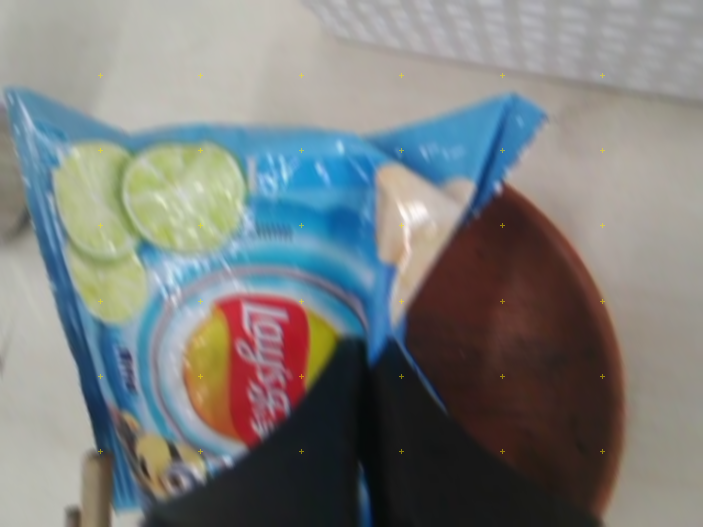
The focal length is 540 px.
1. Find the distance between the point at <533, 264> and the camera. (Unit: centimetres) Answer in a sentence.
The distance from the camera to the point at <533, 264> is 15.6 cm.
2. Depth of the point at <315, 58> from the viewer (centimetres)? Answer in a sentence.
From where the picture was taken, the point at <315, 58> is about 20.0 cm away.
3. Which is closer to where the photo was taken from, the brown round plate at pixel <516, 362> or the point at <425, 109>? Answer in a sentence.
Of the brown round plate at pixel <516, 362> and the point at <425, 109>, the one in front from the camera's view is the brown round plate at pixel <516, 362>.
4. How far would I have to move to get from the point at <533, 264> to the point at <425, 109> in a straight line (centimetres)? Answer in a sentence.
The estimated distance from the point at <425, 109> to the point at <533, 264> is 6.5 cm.
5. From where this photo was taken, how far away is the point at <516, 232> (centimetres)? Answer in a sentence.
The camera sees the point at <516, 232> at a depth of 15.7 cm.
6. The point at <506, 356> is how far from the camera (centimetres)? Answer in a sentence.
The distance between the lens and the point at <506, 356> is 15.9 cm.
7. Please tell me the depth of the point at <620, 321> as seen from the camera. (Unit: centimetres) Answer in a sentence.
The scene depth at the point at <620, 321> is 15.8 cm.
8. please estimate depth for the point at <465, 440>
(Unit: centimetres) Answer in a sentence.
From where the picture was taken, the point at <465, 440> is about 7.8 cm away.
